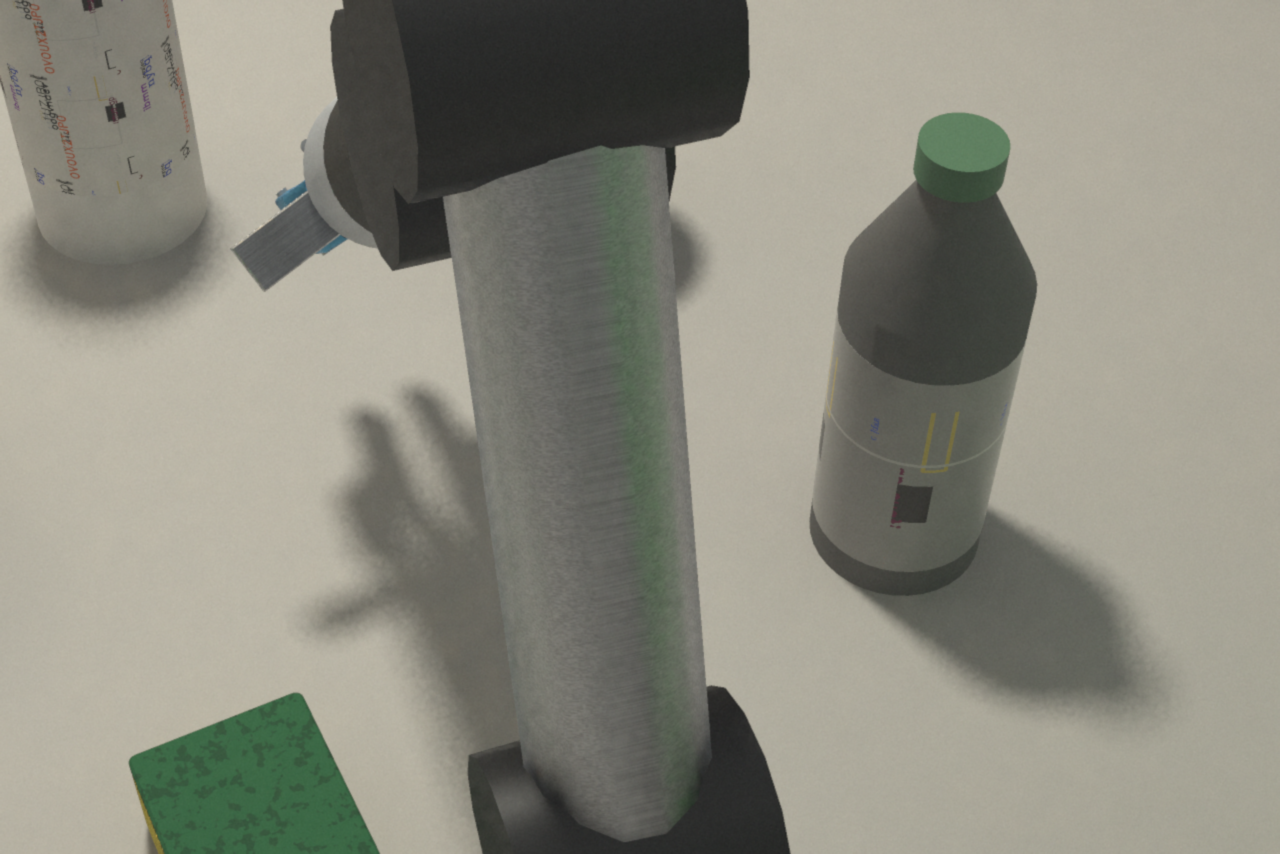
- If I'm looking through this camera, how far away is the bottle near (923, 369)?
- about 689 mm
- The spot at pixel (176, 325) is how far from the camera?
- about 870 mm
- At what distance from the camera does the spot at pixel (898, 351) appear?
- about 687 mm
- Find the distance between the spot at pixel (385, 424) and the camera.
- about 834 mm
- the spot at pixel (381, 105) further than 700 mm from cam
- no
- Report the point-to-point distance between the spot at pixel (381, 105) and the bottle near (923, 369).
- about 296 mm
